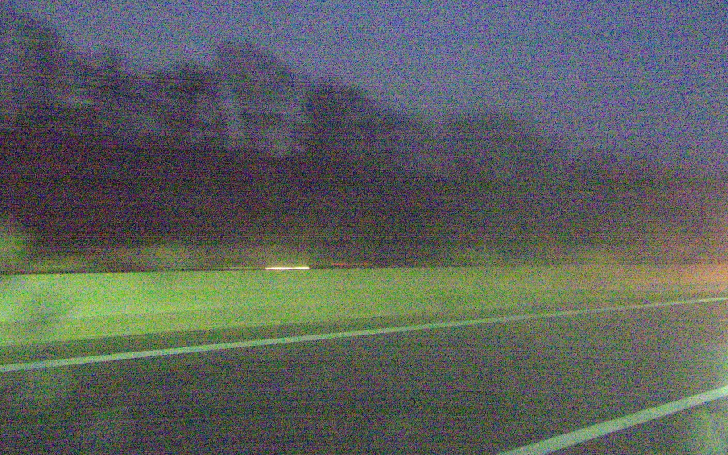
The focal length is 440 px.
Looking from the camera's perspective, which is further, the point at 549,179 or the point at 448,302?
the point at 549,179

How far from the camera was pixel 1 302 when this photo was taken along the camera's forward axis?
19.5 ft

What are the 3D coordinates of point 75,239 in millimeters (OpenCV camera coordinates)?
(-18451, 724, 28547)

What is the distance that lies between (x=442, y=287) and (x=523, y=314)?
5.67 ft

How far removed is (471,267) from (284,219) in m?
28.1

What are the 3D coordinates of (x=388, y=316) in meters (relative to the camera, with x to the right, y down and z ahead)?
(0.47, 1.64, 8.36)

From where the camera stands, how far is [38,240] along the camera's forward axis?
27638 mm

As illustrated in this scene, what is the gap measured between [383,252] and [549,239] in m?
23.1

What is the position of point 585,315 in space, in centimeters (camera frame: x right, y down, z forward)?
(440, 168, 857)

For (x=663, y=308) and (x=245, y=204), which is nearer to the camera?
(x=663, y=308)

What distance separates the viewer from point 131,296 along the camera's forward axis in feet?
21.9

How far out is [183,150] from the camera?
3132cm

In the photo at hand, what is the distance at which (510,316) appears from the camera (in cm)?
844

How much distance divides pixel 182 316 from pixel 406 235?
3423cm

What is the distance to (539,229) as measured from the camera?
50.0 meters

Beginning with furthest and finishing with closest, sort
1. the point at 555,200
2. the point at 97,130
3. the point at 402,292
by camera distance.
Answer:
the point at 555,200 → the point at 97,130 → the point at 402,292

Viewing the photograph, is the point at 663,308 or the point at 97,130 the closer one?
the point at 663,308

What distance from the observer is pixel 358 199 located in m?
38.2

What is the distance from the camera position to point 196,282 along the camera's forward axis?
715cm

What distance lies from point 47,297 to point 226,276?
242 centimetres

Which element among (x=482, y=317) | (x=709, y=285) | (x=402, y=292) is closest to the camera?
(x=482, y=317)

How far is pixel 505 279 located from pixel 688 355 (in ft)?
15.4

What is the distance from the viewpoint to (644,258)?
13.9m
